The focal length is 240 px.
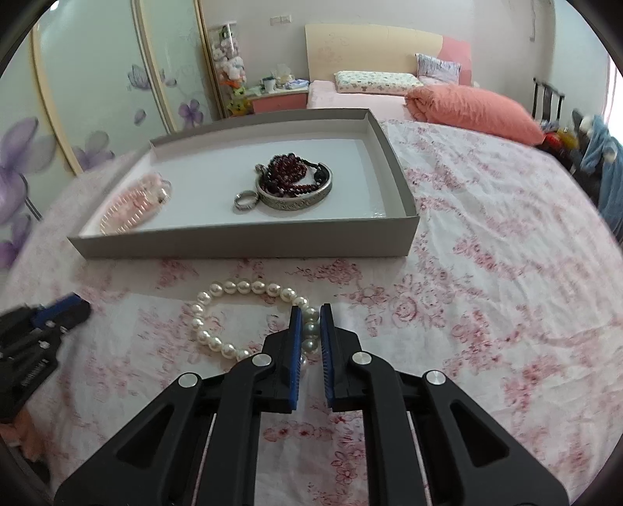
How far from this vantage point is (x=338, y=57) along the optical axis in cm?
151.9

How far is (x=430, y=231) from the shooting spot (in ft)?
0.545

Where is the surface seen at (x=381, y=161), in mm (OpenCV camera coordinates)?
(67, -86, 210)

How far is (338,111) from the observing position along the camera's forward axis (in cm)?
26.5

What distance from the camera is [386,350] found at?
0.116m

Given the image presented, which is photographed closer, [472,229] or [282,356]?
[282,356]

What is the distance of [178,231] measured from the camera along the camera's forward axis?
0.140m

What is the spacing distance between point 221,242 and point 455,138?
0.341 m

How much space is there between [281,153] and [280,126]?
58 mm

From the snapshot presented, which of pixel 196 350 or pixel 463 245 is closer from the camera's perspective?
pixel 196 350

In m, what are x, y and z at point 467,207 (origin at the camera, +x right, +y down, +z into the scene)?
(0.140, -0.040, 0.180)

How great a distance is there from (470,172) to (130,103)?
1584 mm

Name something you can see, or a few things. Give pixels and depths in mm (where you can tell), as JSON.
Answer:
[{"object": "white pearl bracelet", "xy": [241, 288]}, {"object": "dark bead string", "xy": [290, 175]}, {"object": "tray", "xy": [249, 245], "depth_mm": 149}]

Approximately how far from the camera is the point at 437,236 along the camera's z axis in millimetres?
162

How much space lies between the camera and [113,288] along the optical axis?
0.155 meters

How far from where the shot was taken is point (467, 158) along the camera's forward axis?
0.784 ft

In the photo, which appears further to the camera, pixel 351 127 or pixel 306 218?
pixel 351 127

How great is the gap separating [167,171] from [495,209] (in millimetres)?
387
